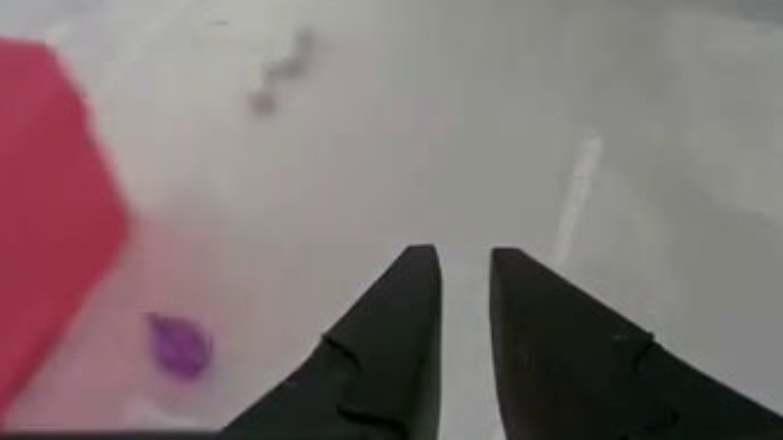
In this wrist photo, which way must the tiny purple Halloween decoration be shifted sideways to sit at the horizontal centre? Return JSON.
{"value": "right"}
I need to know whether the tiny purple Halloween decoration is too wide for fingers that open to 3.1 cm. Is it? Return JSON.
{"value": false}
